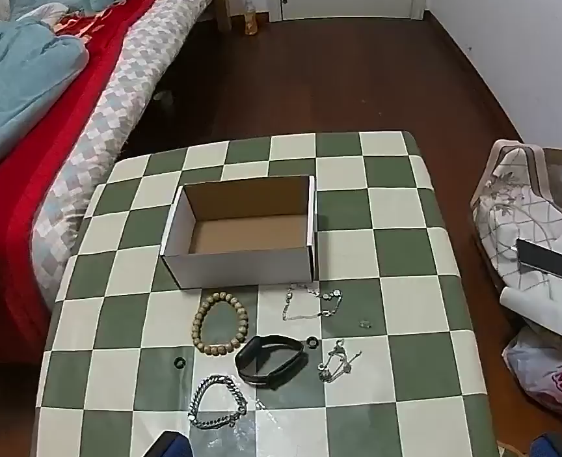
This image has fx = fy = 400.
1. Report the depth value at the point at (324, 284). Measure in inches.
Close to 19.3 in.
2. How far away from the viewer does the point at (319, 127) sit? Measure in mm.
Its depth is about 1456 mm.
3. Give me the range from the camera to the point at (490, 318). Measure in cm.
It's 88.5 cm away.
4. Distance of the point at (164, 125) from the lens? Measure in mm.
Looks like 1606 mm.
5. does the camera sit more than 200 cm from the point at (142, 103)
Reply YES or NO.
NO
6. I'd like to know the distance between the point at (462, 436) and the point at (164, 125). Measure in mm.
Approximately 1576 mm.
